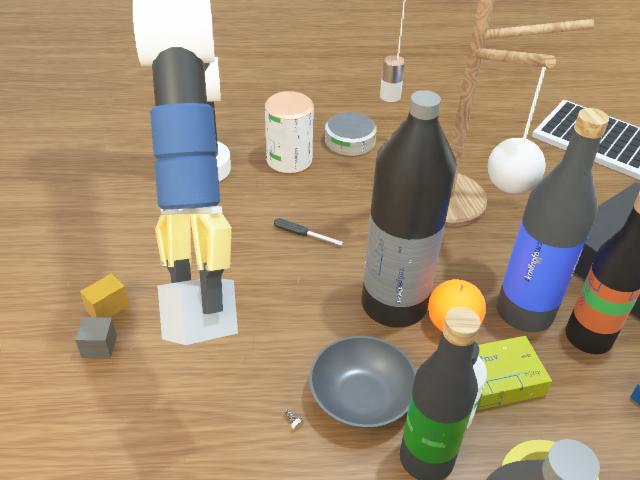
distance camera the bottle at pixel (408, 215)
Approximately 0.760 metres.

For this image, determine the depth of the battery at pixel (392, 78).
Approximately 0.833 metres.

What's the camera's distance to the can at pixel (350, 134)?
Approximately 1.135 metres.

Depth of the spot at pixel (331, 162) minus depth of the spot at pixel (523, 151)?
Approximately 0.328 metres.

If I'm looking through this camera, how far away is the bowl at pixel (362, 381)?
Approximately 0.825 metres.

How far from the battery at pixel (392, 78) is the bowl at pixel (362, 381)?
Approximately 0.361 metres.

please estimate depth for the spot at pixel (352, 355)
Approximately 0.838 metres.

